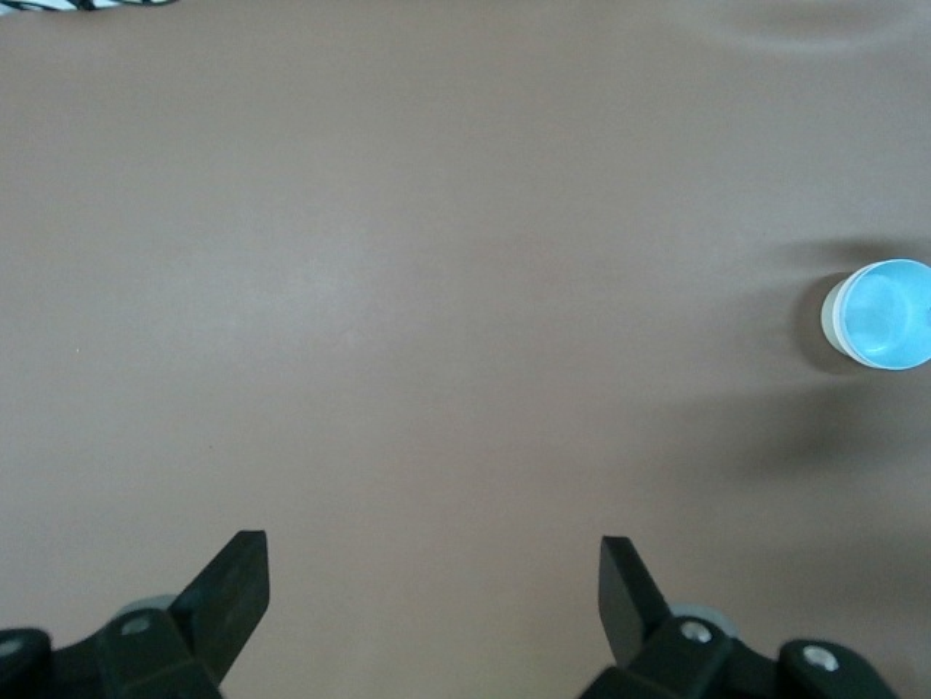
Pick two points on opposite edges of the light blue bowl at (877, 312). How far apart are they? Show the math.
Actual size: about 12.1 cm
Opposite edges: (876, 262), (876, 367)
Apparent size = 367 - 262 = 105 px
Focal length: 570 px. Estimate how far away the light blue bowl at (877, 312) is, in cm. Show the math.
Depth = focal length * actual size / apparent size = 570 * 12.1 / 105 = 65.7 cm
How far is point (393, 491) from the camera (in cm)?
69.4
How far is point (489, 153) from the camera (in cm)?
67.9
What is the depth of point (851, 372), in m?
0.672
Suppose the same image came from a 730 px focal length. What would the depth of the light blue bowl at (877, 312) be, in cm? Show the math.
Depth = focal length * actual size / apparent size = 730 * 12.1 / 105 = 84.1 cm
